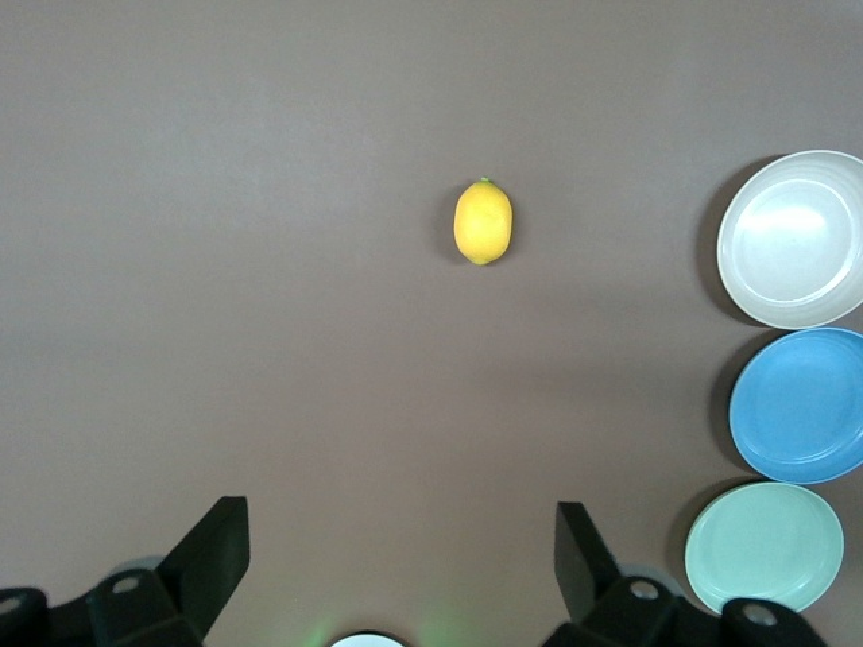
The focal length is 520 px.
The gap from the gripper tips to the lemon is around 16.8 inches.
